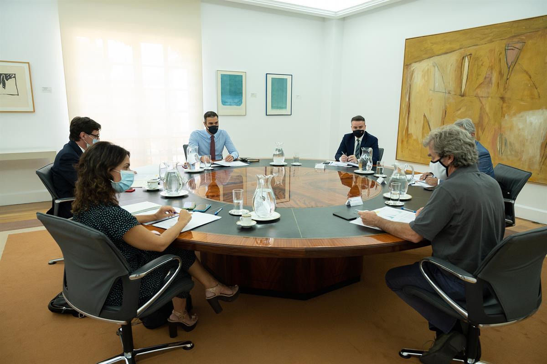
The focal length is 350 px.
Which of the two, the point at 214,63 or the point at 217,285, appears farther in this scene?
the point at 214,63

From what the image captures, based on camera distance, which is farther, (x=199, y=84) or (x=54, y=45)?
(x=199, y=84)

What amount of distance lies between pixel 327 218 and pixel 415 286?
599 millimetres

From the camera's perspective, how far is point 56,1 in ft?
15.8

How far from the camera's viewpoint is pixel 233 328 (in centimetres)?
230

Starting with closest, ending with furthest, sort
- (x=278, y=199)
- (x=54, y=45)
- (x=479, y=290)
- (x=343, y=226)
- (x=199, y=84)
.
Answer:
(x=479, y=290), (x=343, y=226), (x=278, y=199), (x=54, y=45), (x=199, y=84)

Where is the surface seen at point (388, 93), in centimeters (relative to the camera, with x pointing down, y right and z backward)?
(-153, 199, -604)

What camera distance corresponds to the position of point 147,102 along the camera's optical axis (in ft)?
18.4

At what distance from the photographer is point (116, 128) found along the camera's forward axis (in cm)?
545

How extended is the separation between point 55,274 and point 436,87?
5.35 metres

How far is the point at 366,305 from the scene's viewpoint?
8.45 feet

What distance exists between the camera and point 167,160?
19.5 feet

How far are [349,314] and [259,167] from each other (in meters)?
1.78

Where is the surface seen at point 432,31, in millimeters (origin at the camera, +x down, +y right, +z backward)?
(-2276, 2399, -5254)

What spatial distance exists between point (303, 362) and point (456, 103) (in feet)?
14.5

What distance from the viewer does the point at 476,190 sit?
5.56 ft

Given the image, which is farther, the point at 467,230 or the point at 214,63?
the point at 214,63

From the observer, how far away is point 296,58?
665 centimetres

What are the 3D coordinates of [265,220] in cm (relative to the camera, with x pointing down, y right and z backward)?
(22, -5, -201)

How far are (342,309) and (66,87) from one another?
4878mm

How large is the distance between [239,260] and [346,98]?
16.6 feet

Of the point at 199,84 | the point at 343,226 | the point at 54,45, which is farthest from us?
the point at 199,84

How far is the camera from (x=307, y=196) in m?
2.58
